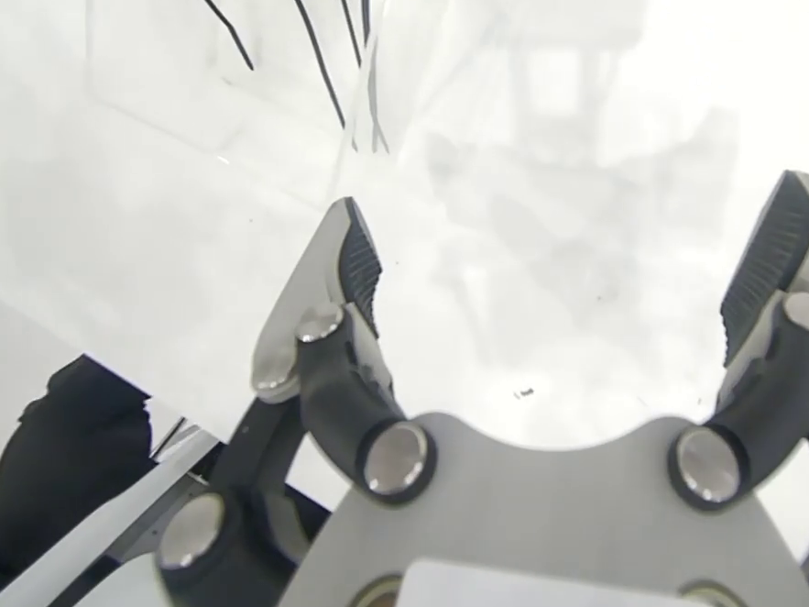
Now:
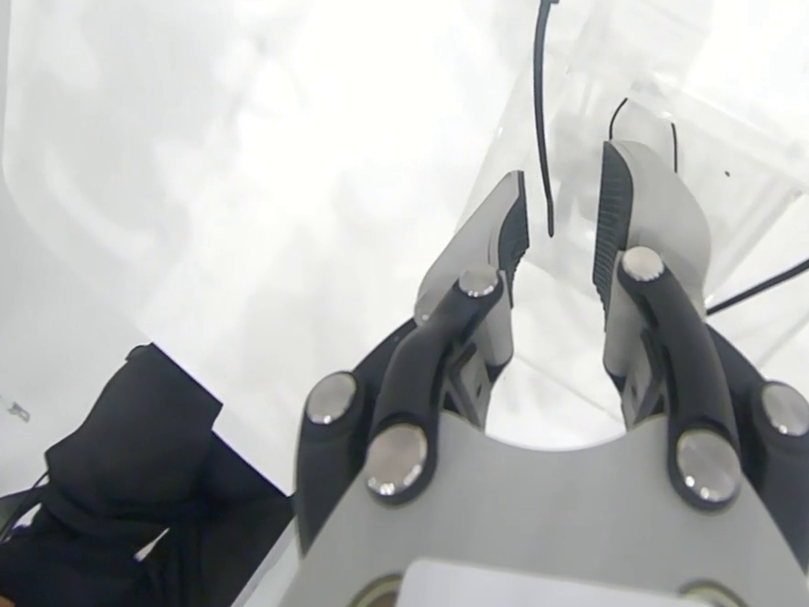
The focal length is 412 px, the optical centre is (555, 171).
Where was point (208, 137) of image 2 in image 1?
out of view
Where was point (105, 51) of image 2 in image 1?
out of view
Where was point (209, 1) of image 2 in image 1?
out of view
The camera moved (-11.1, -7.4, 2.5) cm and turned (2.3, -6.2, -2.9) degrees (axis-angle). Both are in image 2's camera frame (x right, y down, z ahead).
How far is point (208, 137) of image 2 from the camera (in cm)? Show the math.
In image 1: out of view, so can't triangulate
Estimated depth ≈ 19.3 cm
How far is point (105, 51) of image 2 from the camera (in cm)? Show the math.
In image 1: out of view, so can't triangulate
Estimated depth ≈ 19.2 cm
